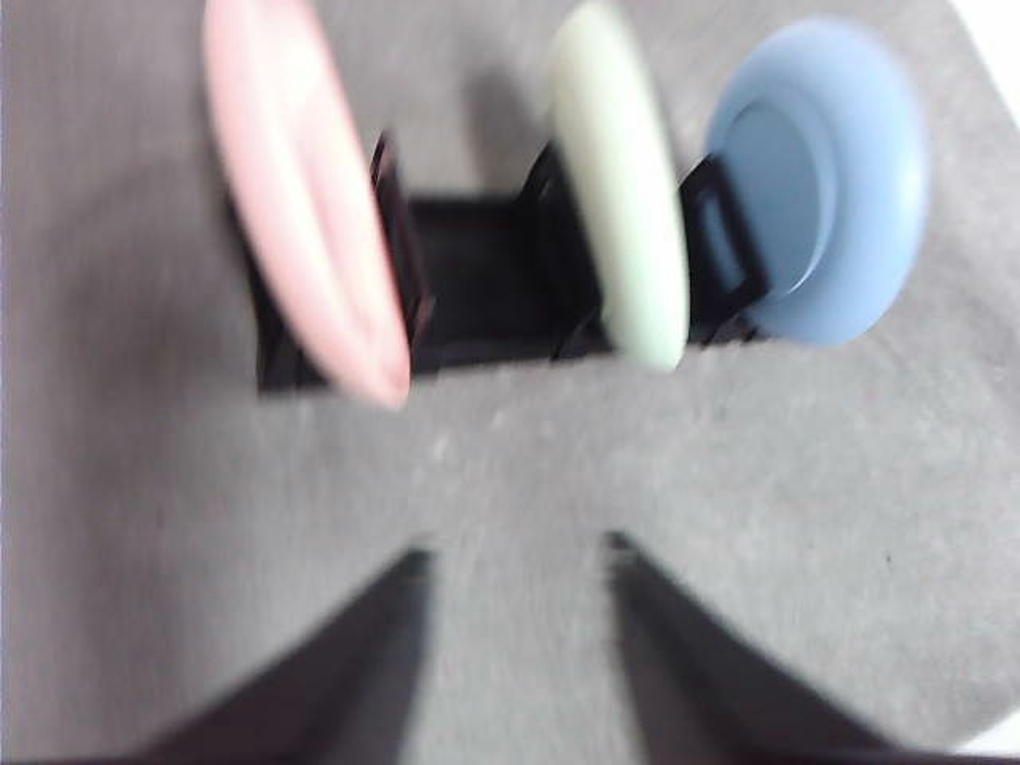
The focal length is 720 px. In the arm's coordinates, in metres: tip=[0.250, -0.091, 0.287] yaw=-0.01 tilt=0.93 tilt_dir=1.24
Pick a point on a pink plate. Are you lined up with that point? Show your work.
Pink plate: at (302, 209)
Going straight down, the gripper lands at: (302, 706)
Offset right in the image ≈ -0.045 m
Offset up in the image ≈ 0.137 m
Image right, in the arm's axes = (cos(yaw), sin(yaw)) = (cos(-0.01), sin(-0.01)) = (1.000, -0.010)
Image up, in the arm's axes = (-sin(yaw), cos(yaw)) = (0.010, 1.000)
Move = offset right * image right + offset up * image up = -0.045 * (1.000, -0.010) + 0.137 * (0.010, 1.000) = (-0.044, 0.137) m
Goal = tip + move = (0.250, -0.091) + (-0.044, 0.137) = (0.206, 0.046) m
Length of the move = sqrt((-0.044)^2 + 0.137^2) = 0.144 m
Lined up (within 0.02 m)? 0.144 >= 0.02, so no
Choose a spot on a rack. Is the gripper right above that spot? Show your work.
Rack: at (480, 295)
Going straight down, the gripper lands at: (302, 706)
Offset right in the image ≈ 0.072 m
Offset up in the image ≈ 0.241 m
Image right, in the arm's axes = (cos(yaw), sin(yaw)) = (cos(-0.01), sin(-0.01)) = (1.000, -0.010)
Image up, in the arm's axes = (-sin(yaw), cos(yaw)) = (0.010, 1.000)
Move = offset right * image right + offset up * image up = 0.072 * (1.000, -0.010) + 0.241 * (0.010, 1.000) = (0.074, 0.240) m
Goal = tip + move = (0.250, -0.091) + (0.074, 0.240) = (0.324, 0.149) m
Length of the move = sqrt(0.074^2 + 0.240^2) = 0.251 m
Lined up (within 0.02 m)? 0.251 >= 0.02, so no
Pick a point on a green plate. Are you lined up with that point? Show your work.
Green plate: at (625, 176)
Going straight down, the gripper lands at: (302, 706)
Offset right in the image ≈ 0.084 m
Offset up in the image ≈ 0.202 m
Image right, in the arm's axes = (cos(yaw), sin(yaw)) = (cos(-0.01), sin(-0.01)) = (1.000, -0.010)
Image up, in the arm's axes = (-sin(yaw), cos(yaw)) = (0.010, 1.000)
Move = offset right * image right + offset up * image up = 0.084 * (1.000, -0.010) + 0.202 * (0.010, 1.000) = (0.086, 0.201) m
Goal = tip + move = (0.250, -0.091) + (0.086, 0.201) = (0.336, 0.110) m
Length of the move = sqrt(0.086^2 + 0.201^2) = 0.219 m
Lined up (within 0.02 m)? 0.219 >= 0.02, so no
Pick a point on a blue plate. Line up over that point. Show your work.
Blue plate: at (829, 176)
Going straight down, the gripper lands at: (302, 706)
Offset right in the image ≈ 0.219 m
Offset up in the image ≈ 0.259 m
Image right, in the arm's axes = (cos(yaw), sin(yaw)) = (cos(-0.01), sin(-0.01)) = (1.000, -0.010)
Image up, in the arm's axes = (-sin(yaw), cos(yaw)) = (0.010, 1.000)
Move = offset right * image right + offset up * image up = 0.219 * (1.000, -0.010) + 0.259 * (0.010, 1.000) = (0.222, 0.257) m
Goal = tip + move = (0.250, -0.091) + (0.222, 0.257) = (0.472, 0.166) m
Length of the move = sqrt(0.222^2 + 0.257^2) = 0.340 m
Lined up before moving (within 0.02 m)? 0.340 >= 0.02, so no
